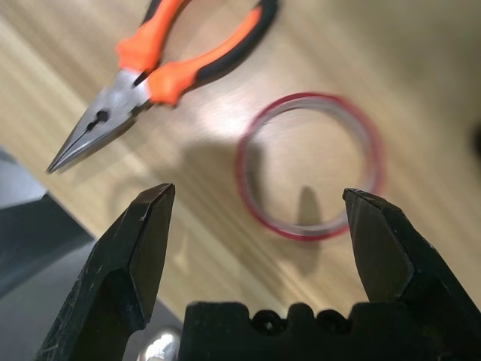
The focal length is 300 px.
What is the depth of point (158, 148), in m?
0.180
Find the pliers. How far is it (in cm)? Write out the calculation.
Pixel: (140, 86)
Edges: (131, 37), (173, 105)
Apparent size = √((173 - 131)² + (105 - 37)²) = 80 px
Physical size ≈ 4.4 cm
Depth = focal length · physical size / apparent size = 300 · 4.4 / 80 = 16.5 cm
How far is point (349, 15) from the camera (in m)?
0.177
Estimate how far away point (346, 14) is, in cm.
17.7
